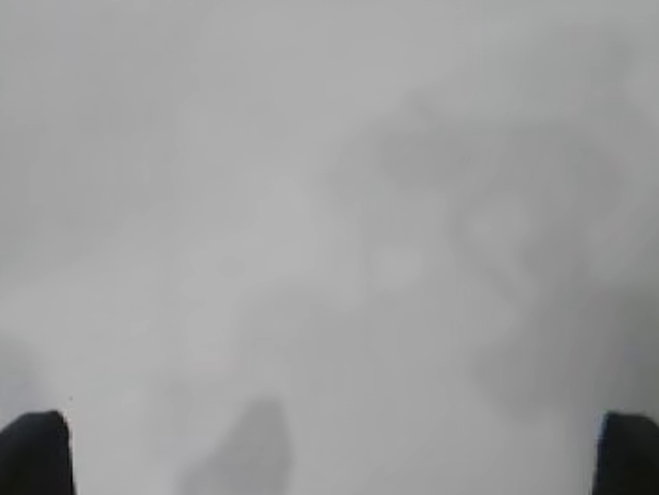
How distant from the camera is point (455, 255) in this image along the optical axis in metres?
0.297

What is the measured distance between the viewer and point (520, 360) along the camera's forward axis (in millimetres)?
294

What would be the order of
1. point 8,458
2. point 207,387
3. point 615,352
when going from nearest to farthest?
point 8,458 < point 207,387 < point 615,352

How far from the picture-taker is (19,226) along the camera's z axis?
26.2cm

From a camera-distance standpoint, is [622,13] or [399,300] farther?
[622,13]

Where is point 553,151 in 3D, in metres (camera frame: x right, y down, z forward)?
(0.074, -0.032, 0.317)

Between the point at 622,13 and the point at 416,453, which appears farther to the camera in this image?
the point at 622,13

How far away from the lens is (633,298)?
31.0 centimetres

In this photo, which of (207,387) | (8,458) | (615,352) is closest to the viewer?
(8,458)

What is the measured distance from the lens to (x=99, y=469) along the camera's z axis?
25.2 cm

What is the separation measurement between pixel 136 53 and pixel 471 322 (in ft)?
0.422

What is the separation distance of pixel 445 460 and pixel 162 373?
0.086 metres

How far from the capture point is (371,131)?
30.0 centimetres

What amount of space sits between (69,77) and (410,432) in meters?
0.142

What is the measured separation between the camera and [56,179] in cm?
26.9

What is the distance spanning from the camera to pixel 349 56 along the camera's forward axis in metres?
0.305

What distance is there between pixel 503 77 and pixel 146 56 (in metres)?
0.117

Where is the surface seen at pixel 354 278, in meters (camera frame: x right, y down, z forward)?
(0.007, 0.009, 0.286)

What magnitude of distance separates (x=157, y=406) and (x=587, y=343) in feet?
0.442

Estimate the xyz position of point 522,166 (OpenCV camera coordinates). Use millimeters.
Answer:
(63, -26, 312)

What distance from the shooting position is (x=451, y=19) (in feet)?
1.047

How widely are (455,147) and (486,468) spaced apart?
0.100 m

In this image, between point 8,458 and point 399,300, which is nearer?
point 8,458
